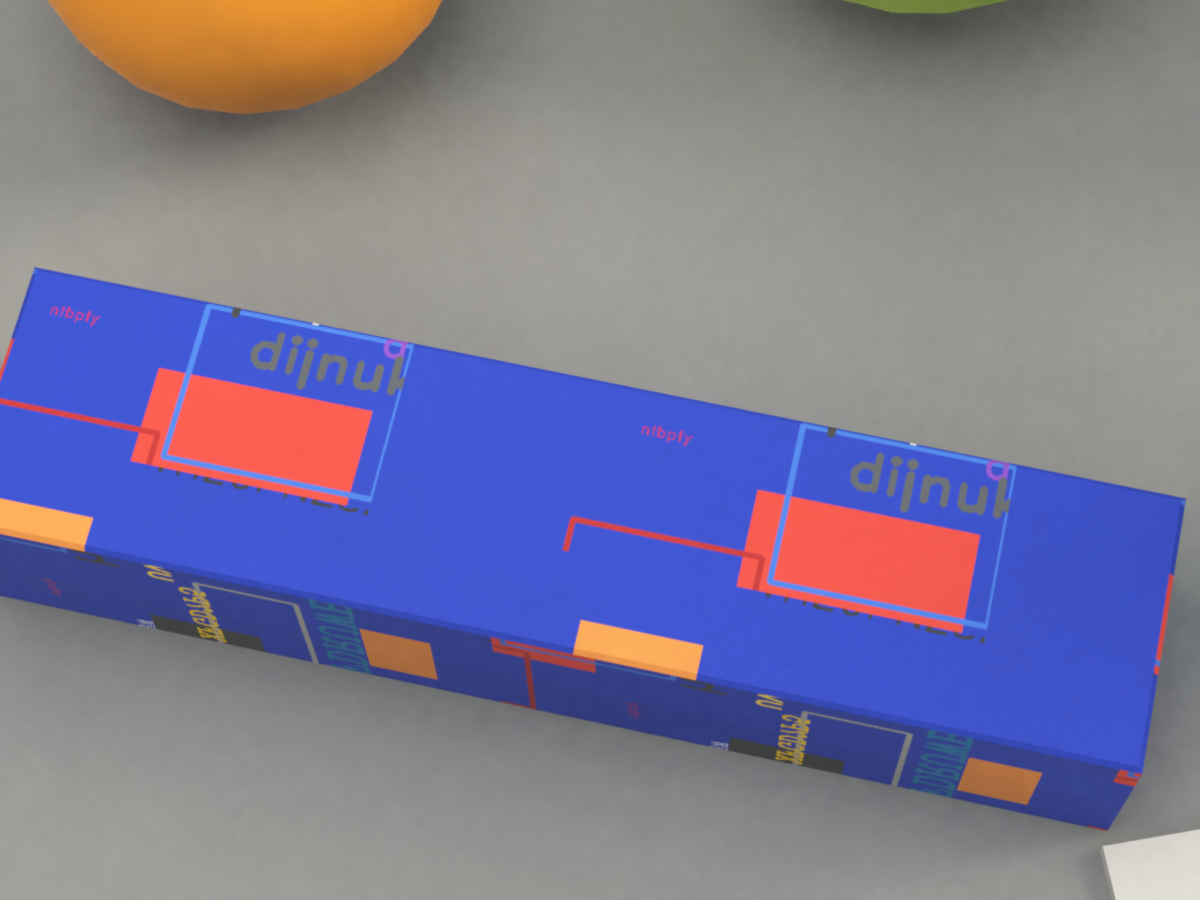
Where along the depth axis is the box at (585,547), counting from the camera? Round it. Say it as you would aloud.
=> Forty-five centimetres.
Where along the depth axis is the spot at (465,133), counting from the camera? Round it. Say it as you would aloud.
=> Fifty-one centimetres.
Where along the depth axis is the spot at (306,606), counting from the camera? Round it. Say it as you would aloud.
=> Forty-five centimetres.
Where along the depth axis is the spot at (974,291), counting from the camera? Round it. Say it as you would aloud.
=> Fifty centimetres.
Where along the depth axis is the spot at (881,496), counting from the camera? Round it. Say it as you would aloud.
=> Forty-five centimetres.
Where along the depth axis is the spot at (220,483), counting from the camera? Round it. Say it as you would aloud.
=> Forty-five centimetres.
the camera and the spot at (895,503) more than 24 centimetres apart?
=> Yep.
